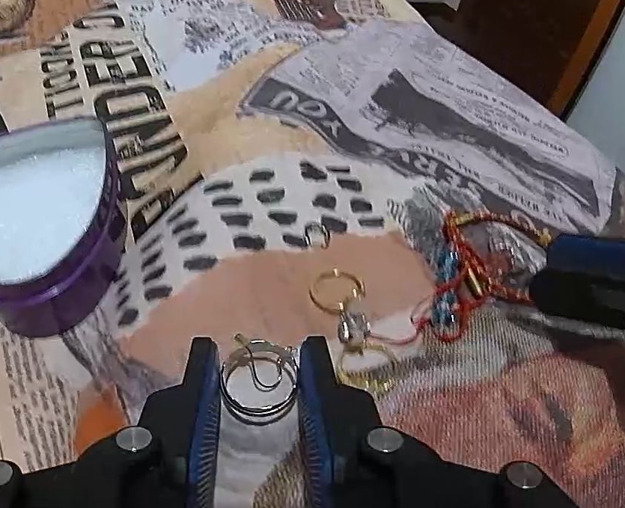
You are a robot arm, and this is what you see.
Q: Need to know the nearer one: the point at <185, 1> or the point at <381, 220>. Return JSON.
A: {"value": "point at <381, 220>"}
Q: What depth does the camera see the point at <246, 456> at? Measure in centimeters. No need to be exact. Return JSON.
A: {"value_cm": 11}
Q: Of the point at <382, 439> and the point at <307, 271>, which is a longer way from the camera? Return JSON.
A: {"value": "point at <307, 271>"}
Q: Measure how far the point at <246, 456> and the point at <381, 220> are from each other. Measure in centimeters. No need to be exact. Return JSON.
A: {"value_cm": 11}
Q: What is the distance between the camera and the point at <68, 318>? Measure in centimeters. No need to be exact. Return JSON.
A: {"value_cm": 16}
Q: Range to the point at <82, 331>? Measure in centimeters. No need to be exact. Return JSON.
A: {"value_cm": 16}
